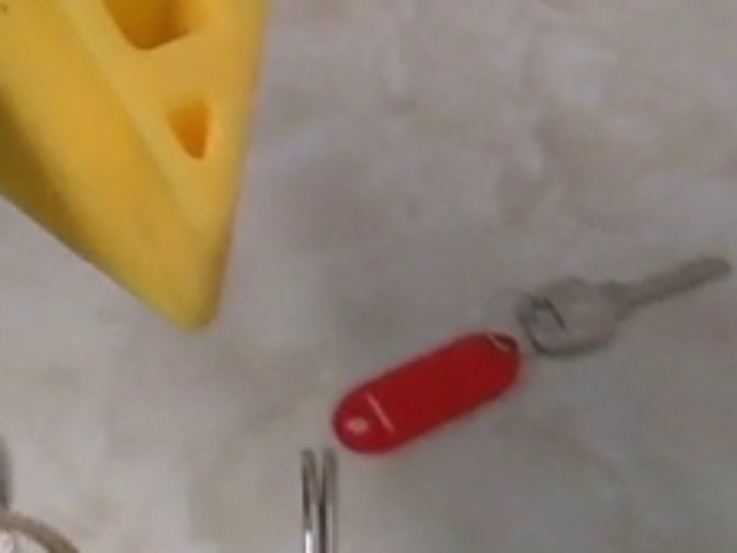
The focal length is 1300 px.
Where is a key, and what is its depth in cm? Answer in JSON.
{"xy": [567, 317], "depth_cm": 32.3}
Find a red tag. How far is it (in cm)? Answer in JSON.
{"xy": [472, 370], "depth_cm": 31.2}
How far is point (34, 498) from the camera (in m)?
0.315
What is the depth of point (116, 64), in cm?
12.7
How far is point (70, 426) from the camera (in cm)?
33.3
